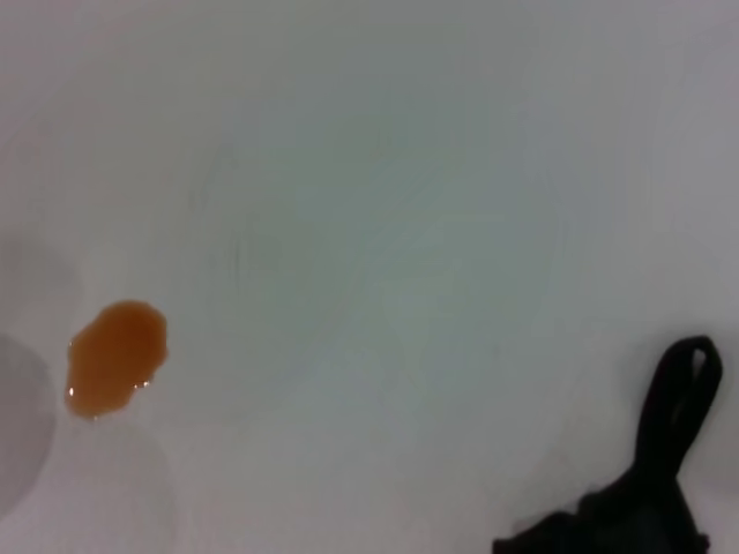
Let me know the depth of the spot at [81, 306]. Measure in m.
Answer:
0.277 meters
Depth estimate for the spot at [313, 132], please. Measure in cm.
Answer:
28.6 centimeters
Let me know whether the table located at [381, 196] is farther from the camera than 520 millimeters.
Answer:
no
